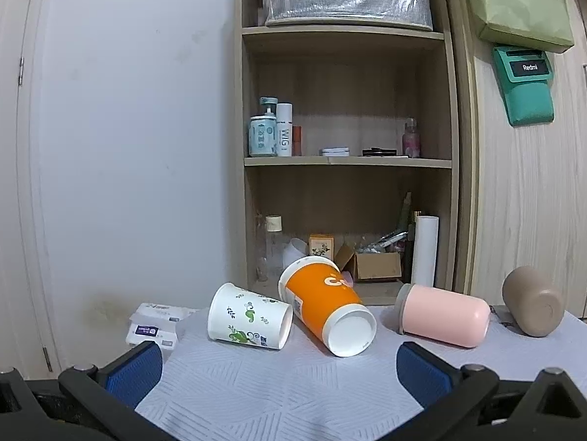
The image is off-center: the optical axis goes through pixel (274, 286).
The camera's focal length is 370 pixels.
1. Give me the signed offset of the pink tumbler from the camera along each of the axes x right, y up, z backward, in inches.
(7.4, -2.5, -15.8)
